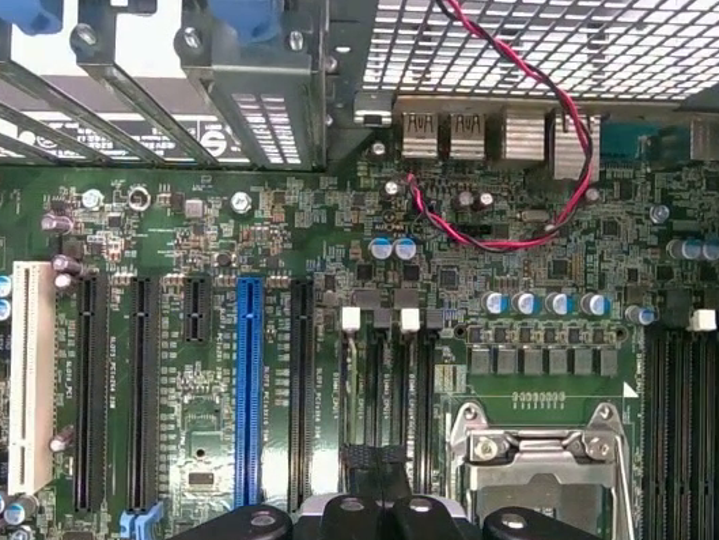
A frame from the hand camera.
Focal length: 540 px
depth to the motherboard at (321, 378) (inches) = 8.4
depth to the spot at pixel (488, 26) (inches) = 5.1
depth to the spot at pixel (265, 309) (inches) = 8.4
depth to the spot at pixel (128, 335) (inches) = 8.2
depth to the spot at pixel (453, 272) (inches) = 8.5
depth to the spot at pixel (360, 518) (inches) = 3.7
